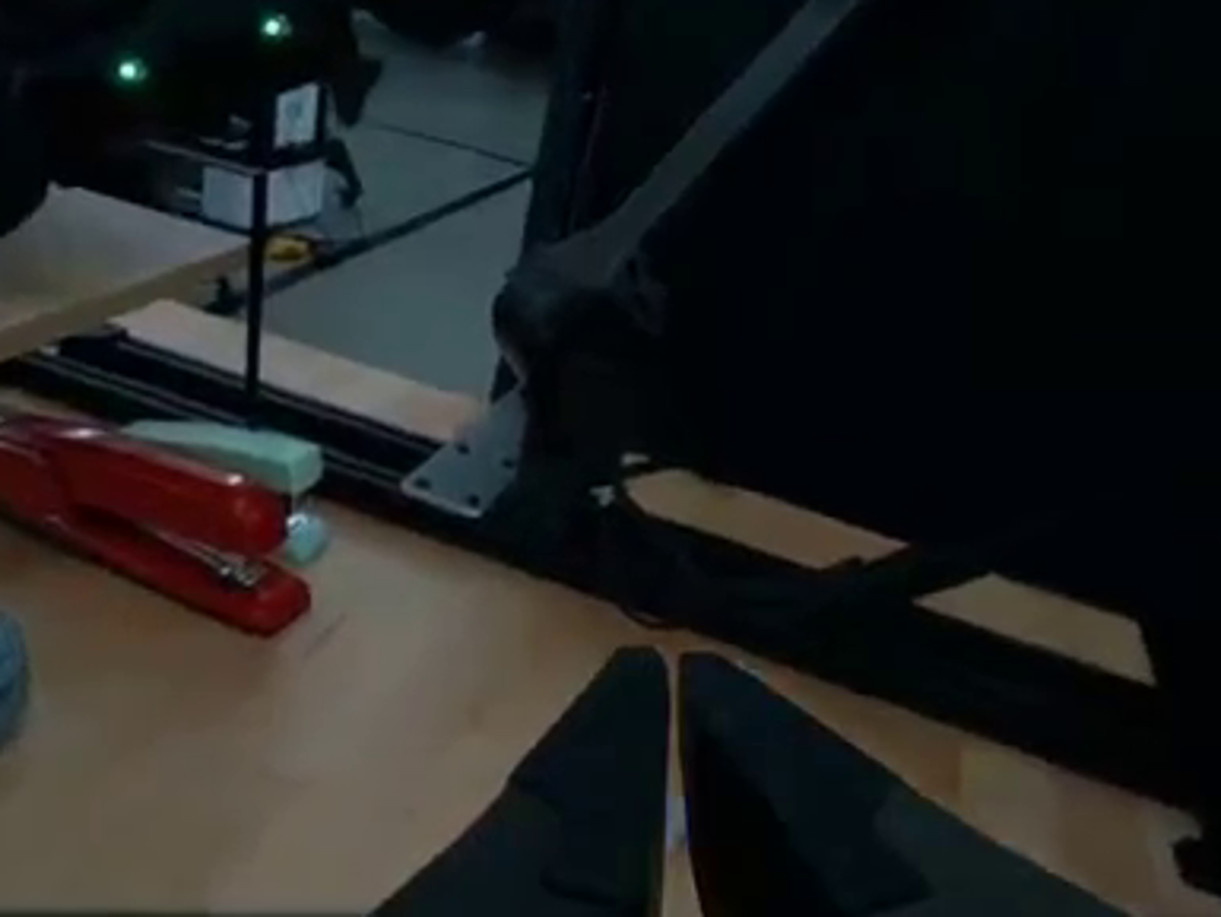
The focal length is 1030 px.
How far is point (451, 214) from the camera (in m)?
3.895
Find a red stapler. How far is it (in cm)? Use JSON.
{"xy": [166, 518], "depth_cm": 48.3}
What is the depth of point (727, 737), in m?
0.084
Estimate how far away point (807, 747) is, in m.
0.080
